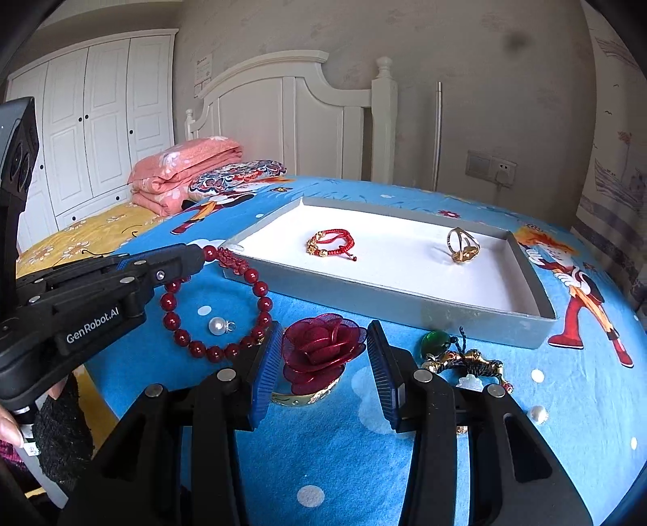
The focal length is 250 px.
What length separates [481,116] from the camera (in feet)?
1.885

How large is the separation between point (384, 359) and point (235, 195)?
0.471 meters

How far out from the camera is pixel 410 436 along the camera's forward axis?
10.4 cm

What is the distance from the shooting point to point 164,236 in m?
0.327

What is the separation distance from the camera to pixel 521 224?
369 mm

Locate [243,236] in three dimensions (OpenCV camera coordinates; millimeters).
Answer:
(-84, -32, 244)

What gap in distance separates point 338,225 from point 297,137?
847 millimetres

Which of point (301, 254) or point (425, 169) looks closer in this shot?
point (301, 254)

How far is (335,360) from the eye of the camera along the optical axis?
0.106 meters

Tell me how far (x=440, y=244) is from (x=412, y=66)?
2.512ft

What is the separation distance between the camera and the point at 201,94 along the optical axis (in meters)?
1.187

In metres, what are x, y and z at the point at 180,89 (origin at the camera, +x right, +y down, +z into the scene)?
(-1.222, -1.502, 1.428)

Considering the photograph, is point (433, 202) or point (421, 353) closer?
point (421, 353)

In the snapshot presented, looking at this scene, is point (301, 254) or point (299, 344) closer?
point (299, 344)

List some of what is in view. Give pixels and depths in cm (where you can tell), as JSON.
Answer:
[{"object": "gold ring", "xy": [463, 245]}, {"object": "red rose bangle", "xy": [320, 352]}, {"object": "dark red bead bracelet", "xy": [227, 308]}, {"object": "grey tray", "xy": [364, 291], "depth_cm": 17.0}, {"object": "blue bed sheet", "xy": [332, 465], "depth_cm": 9.3}, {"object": "little white pearl", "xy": [217, 326], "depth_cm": 16.4}]

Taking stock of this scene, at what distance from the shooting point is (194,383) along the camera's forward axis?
131 mm

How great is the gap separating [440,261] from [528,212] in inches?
26.96

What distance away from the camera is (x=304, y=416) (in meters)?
0.119
